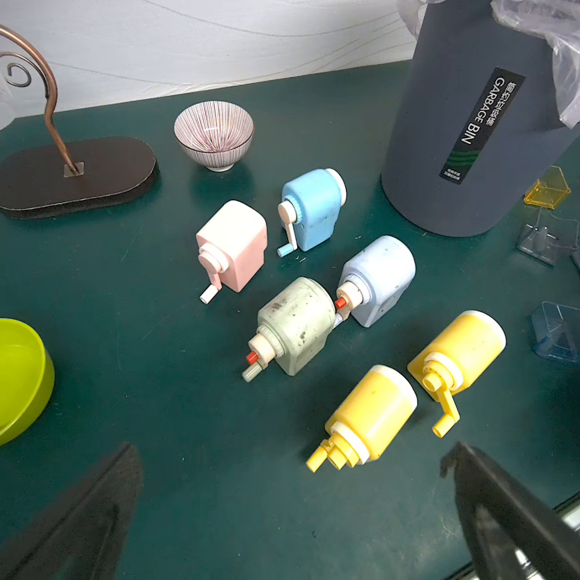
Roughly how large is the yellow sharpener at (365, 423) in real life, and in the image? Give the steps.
Actual size ≈ 8.6 cm
Opposite edges: (333, 464), (403, 375)
Size in the image = √((403 - 333)² + (464 - 375)²) = 113 px
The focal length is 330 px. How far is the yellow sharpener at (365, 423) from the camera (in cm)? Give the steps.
Distance = focal length · actual size / size in the image = 330 · 8.6 / 113 = 25.1 cm
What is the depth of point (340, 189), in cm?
39.0
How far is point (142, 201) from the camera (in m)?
0.458
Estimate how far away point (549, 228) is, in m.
0.479
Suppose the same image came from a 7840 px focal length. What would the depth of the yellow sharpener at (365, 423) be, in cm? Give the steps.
Distance = focal length · actual size / size in the image = 7840 · 8.6 / 113 = 596.7 cm
